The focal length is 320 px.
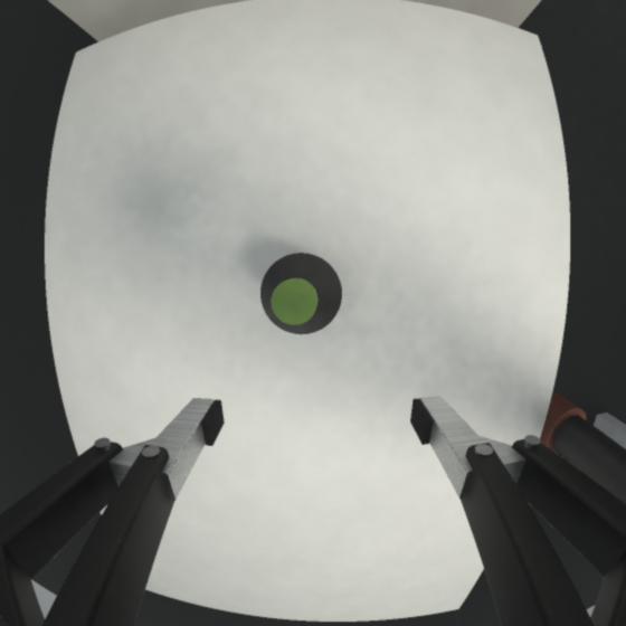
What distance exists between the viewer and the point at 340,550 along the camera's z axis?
440 millimetres

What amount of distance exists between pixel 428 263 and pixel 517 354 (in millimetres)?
184

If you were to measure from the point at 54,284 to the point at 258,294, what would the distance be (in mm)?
350

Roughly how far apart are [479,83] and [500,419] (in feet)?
1.57

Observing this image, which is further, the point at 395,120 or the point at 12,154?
the point at 12,154

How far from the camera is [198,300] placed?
380 millimetres

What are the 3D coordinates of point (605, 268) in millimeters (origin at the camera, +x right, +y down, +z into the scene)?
(1602, -242, 1207)

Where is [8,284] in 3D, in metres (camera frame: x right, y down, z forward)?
(-1.994, -0.187, 1.394)

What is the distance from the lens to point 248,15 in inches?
12.22

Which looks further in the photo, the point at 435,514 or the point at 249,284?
the point at 435,514

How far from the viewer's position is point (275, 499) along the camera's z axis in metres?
0.42

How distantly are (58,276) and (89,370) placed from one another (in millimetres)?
158

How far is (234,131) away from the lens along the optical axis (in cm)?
34.4

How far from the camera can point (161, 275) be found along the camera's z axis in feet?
1.24

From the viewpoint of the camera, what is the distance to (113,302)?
1.271ft

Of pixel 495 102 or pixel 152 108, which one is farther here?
pixel 152 108

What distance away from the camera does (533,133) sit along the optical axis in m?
0.32
